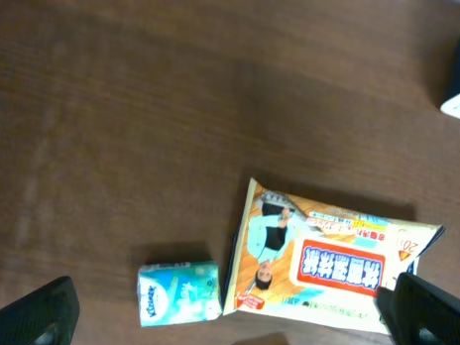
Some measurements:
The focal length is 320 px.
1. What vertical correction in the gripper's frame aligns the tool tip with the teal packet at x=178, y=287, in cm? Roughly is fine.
15 down
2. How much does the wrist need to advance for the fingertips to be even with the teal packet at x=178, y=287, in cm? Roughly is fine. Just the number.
15
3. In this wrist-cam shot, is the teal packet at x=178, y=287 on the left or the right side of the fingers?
left
